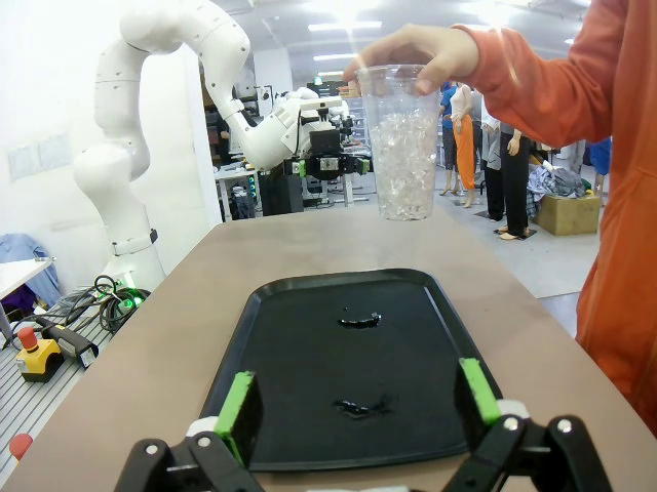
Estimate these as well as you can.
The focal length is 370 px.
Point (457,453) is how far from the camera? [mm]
Roughly 233 millimetres.
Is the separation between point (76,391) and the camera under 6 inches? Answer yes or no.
No.
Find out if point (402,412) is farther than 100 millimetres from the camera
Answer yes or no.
Yes.
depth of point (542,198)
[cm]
Roughly 300.3 centimetres.
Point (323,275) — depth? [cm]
Roughly 54.3 centimetres.
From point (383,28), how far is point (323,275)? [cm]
Roughly 506.8 centimetres.
